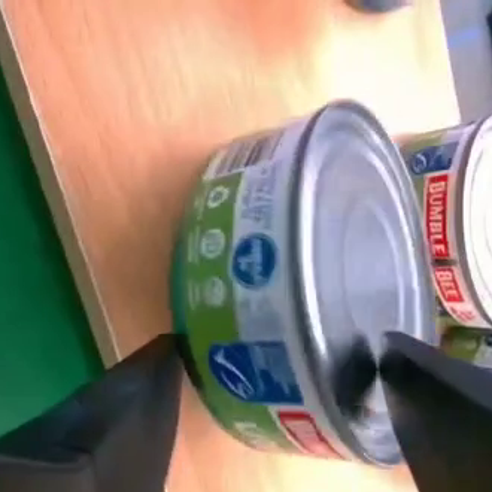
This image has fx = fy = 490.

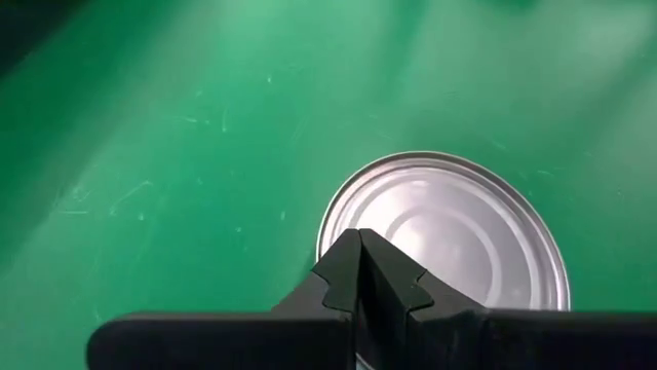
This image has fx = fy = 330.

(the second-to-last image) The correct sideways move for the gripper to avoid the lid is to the left.
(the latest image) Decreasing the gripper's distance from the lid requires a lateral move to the right.
